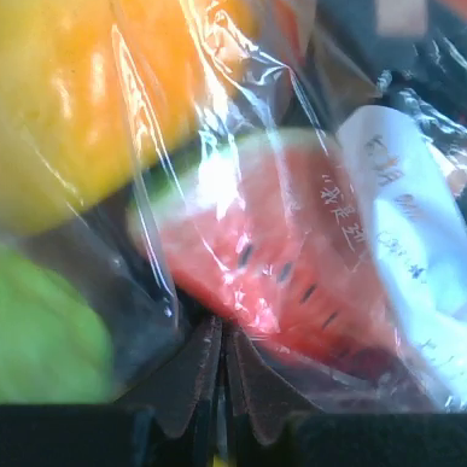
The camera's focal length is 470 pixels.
Toward the yellow fruit at pixel [64, 81], the watermelon slice must move in the image in this vertical direction: up.
Carrying the yellow fruit at pixel [64, 81] to the watermelon slice means a horizontal move to the right in the frame.
